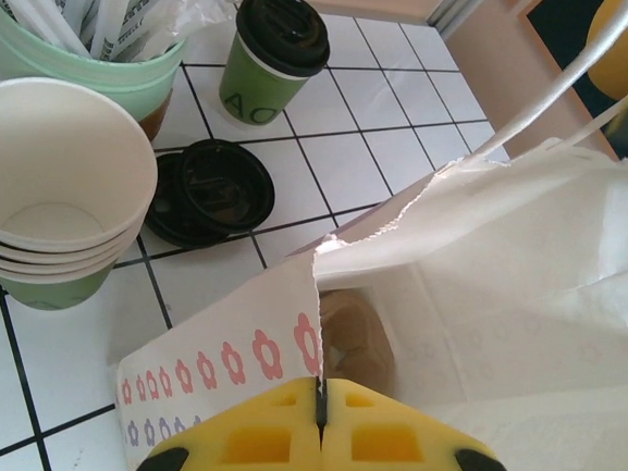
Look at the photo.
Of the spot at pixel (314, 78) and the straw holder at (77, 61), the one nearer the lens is the straw holder at (77, 61).
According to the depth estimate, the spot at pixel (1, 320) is 28.8 cm from the camera.
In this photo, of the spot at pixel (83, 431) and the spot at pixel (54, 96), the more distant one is the spot at pixel (83, 431).
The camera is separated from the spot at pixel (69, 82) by 23.4 cm.
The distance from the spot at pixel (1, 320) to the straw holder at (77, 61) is 18.4 cm.
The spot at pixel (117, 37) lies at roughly 24.1 cm from the camera.
